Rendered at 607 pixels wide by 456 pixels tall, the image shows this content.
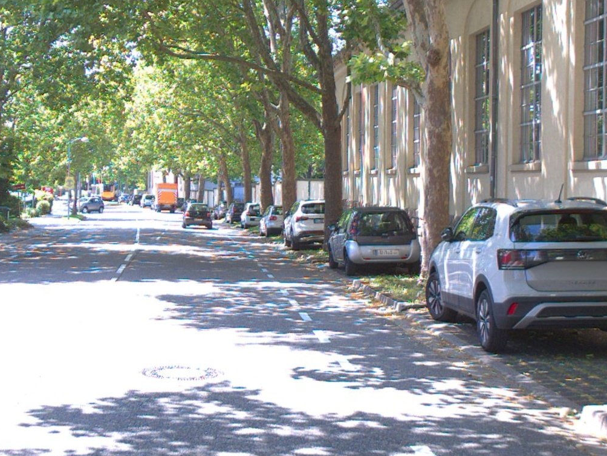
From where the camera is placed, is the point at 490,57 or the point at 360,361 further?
the point at 490,57

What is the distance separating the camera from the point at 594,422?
739cm

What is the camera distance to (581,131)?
1882cm

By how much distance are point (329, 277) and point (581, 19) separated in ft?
24.3

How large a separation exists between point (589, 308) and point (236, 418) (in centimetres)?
454

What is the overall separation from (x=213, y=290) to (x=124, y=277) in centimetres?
336

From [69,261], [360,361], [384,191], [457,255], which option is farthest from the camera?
[384,191]

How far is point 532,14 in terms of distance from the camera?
21944mm

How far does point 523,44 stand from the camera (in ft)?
72.8

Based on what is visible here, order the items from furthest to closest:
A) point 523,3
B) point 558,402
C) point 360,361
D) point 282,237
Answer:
point 282,237 → point 523,3 → point 360,361 → point 558,402

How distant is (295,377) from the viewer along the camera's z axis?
898 cm

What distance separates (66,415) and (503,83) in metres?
17.4

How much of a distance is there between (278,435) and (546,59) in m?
14.9

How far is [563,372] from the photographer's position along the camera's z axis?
955cm

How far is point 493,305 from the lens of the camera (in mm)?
10291

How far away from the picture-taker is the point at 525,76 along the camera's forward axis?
2216 cm

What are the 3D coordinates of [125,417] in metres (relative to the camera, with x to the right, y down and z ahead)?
(-1.31, 1.33, 7.13)

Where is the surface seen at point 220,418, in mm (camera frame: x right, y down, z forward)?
(-614, 1349, 7272)

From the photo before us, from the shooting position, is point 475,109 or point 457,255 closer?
point 457,255

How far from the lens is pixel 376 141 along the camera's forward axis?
1563 inches

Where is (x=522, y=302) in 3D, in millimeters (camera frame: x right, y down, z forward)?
(2216, 719, 10104)

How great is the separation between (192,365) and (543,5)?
533 inches

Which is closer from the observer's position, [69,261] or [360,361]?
[360,361]
